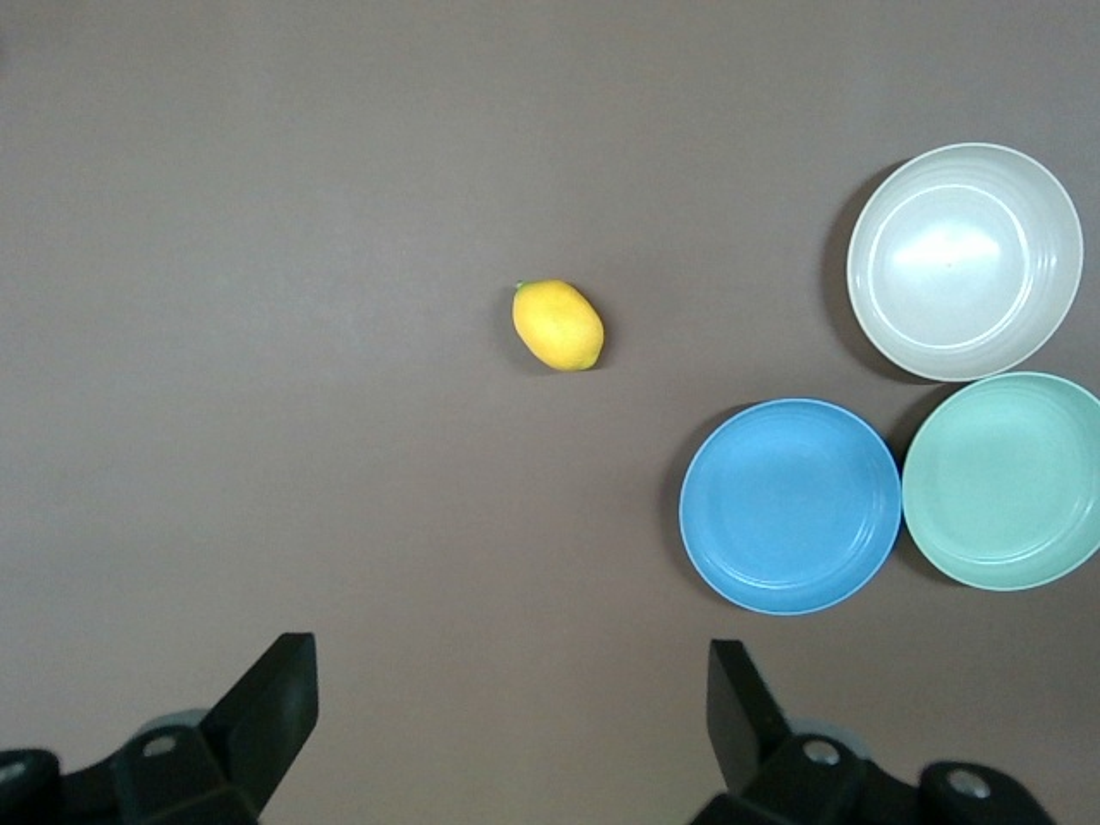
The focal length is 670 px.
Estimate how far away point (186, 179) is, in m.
0.583
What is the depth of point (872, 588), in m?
0.621
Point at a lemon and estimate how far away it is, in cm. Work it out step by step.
Location: (556, 318)
Opposite edges: (514, 325), (602, 325)
Size in pixels = 602 - 514 = 88 px
True size: about 7.2 cm
Distance = focal length * true size / size in pixels = 670 * 7.2 / 88 = 54.8 cm
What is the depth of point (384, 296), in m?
0.594
